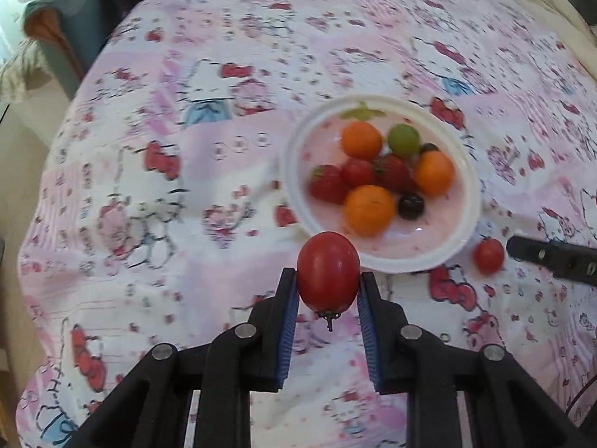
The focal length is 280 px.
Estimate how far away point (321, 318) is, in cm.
20.0
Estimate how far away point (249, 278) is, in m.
0.204
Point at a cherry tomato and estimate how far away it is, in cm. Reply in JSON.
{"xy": [489, 256], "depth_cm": 22.4}
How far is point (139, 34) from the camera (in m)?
0.278
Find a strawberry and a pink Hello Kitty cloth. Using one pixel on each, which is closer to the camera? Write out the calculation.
Strawberry: at (328, 186), depth ≈ 24.0 cm
Pink Hello Kitty cloth: at (135, 256), depth ≈ 20.6 cm
Comparison: 20.6 < 24.0
Answer: pink Hello Kitty cloth
